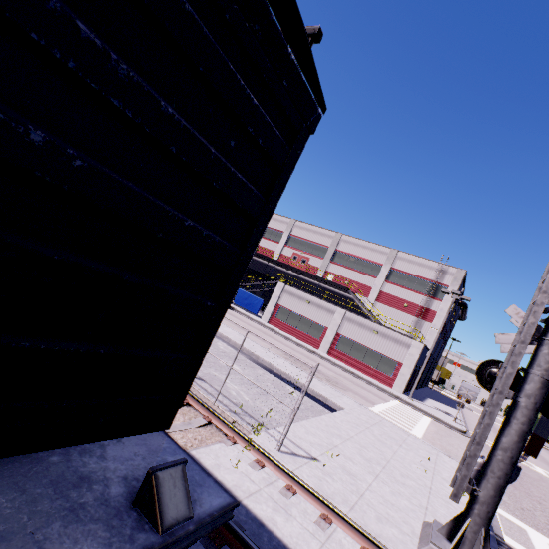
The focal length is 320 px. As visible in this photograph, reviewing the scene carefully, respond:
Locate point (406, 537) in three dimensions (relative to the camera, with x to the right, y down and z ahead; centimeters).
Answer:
(249, 495, 560)

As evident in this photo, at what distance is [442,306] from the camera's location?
3512cm

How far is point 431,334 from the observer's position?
34.8 m

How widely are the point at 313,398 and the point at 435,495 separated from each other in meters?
6.79

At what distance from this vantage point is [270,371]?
51.9 ft

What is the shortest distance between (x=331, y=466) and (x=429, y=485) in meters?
3.82

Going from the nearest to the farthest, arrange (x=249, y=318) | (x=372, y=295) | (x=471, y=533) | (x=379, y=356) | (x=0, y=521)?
(x=0, y=521), (x=471, y=533), (x=379, y=356), (x=249, y=318), (x=372, y=295)

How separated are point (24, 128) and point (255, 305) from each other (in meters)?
36.7

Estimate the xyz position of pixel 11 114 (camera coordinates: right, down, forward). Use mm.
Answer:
(-1148, -695, 1504)

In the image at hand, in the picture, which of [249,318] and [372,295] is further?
[372,295]

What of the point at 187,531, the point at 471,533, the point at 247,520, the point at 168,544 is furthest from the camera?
the point at 471,533

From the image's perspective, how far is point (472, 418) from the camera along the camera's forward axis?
1499 inches

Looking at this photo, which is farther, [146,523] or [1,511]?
[146,523]

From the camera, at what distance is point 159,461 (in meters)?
2.47

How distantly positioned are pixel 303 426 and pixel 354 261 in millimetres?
35305

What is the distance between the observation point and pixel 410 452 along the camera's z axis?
36.3 feet

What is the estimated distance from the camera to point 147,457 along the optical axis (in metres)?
2.46

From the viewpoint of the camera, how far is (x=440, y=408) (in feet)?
98.7

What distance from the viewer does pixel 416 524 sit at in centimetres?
622

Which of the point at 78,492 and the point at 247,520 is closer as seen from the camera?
the point at 78,492

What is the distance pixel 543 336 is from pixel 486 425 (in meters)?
1.98

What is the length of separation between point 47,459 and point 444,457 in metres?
14.9

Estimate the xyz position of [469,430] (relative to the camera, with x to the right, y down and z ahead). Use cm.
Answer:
(1687, 1351, 2599)
